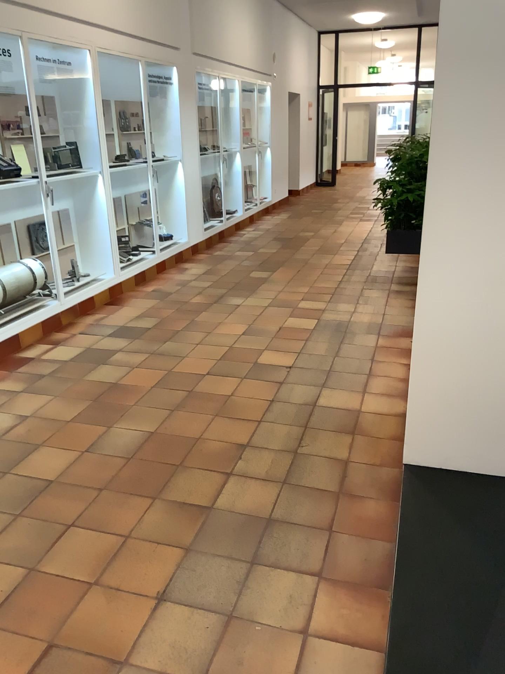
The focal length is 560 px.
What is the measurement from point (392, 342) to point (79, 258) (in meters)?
2.83

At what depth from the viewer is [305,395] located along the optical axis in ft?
10.6

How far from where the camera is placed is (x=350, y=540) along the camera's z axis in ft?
6.93

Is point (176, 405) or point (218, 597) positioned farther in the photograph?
point (176, 405)

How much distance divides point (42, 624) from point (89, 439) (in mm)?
1123

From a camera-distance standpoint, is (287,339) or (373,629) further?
(287,339)

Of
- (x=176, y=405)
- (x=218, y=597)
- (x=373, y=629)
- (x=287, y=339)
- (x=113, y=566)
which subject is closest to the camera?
(x=373, y=629)

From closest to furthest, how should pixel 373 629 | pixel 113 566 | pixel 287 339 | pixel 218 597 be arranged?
pixel 373 629 < pixel 218 597 < pixel 113 566 < pixel 287 339

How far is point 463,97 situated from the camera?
2.02m

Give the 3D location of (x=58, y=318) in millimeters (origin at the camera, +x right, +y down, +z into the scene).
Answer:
(-1564, -89, 4523)

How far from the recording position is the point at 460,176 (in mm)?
2119

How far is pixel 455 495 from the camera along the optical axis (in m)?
2.35

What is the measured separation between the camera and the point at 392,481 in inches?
96.7

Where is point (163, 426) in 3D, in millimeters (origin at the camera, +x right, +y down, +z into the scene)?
(-462, 506, 2924)

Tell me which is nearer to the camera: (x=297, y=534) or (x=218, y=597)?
(x=218, y=597)

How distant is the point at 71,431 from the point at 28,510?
0.64 m

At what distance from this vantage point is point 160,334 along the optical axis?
422 centimetres

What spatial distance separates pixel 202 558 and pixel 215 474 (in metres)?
0.53

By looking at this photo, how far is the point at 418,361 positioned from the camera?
2406 mm

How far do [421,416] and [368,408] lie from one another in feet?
1.96

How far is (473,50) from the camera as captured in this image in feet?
6.48

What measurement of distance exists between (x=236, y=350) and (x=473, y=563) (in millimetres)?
2219

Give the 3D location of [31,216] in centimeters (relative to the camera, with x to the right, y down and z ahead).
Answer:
(-179, -92, 455)
